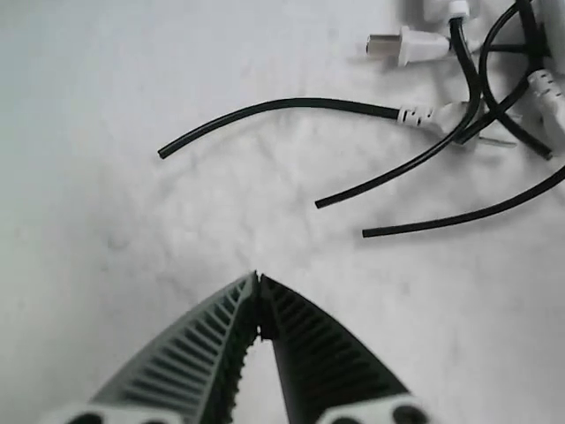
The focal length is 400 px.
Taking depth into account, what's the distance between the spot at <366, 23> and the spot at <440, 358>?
0.147m

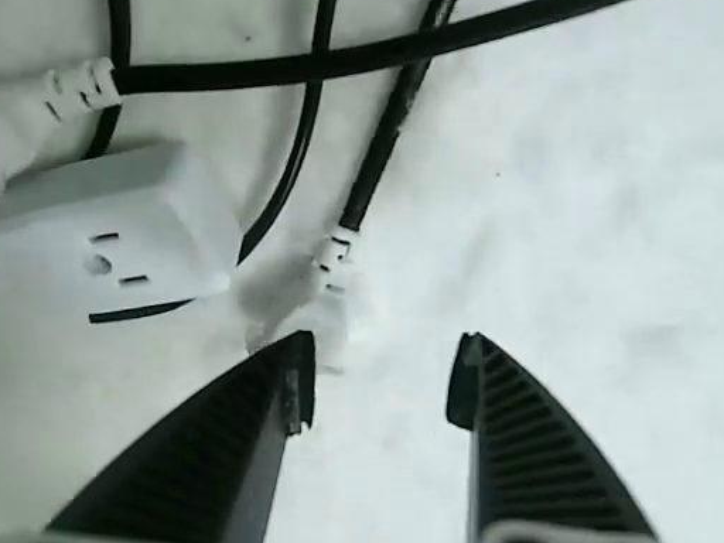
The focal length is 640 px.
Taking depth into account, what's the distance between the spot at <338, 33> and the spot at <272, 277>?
0.060m

